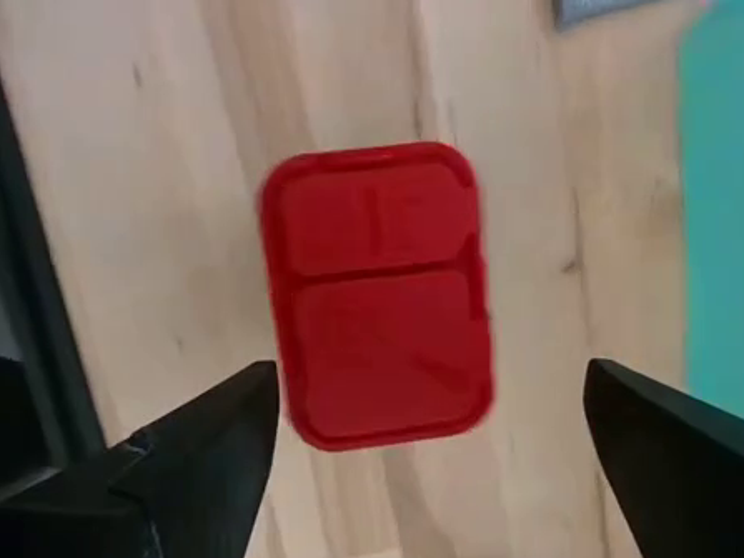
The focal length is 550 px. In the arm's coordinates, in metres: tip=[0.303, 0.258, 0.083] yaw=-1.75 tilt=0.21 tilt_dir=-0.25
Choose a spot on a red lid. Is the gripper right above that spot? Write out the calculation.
Red lid: pixel (372, 222)
Going straight down, the gripper lands at: (440, 369)
Offset right in the picture ≈ -0.015 m
Offset up in the picture ≈ 0.032 m
Picture right, in the arm's axes = (cos(yaw), sin(yaw)) = (cos(-1.75), sin(-1.75)) = (-0.178, -0.984)
Picture up, in the arm's axes = (-sin(yaw), cos(yaw)) = (0.984, -0.178)
Move = offset right × picture right + offset up × picture up = -0.015 × (-0.178, -0.984) + 0.032 × (0.984, -0.178) = (0.034, 0.009) m
Target = tip + move = (0.303, 0.258) + (0.034, 0.009) = (0.337, 0.267) m
Distance to move = √(0.034² + 0.009²) = 0.035 m
Lined up (within 0.02 m)? 0.035 ≥ 0.02, so no
